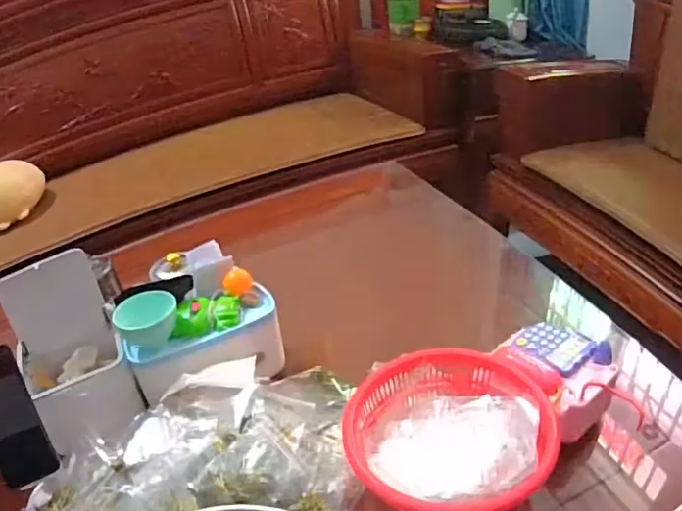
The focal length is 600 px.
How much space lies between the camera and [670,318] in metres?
1.241

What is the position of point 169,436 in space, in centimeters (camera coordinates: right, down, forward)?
(-19.9, 20.4, 65.2)

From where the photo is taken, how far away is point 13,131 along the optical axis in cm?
188.5

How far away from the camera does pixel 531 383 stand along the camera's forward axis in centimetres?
63.4

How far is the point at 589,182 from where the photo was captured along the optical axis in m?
1.531

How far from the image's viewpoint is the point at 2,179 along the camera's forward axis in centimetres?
162.3

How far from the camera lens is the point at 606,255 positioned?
1.414 metres

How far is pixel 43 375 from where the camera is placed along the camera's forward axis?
29.86 inches

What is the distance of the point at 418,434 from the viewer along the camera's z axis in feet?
2.087

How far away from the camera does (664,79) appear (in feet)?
5.567

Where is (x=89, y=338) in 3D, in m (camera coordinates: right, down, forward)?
(-0.361, 0.107, 0.807)

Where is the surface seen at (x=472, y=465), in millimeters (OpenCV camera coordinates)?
(137, 212, 579)
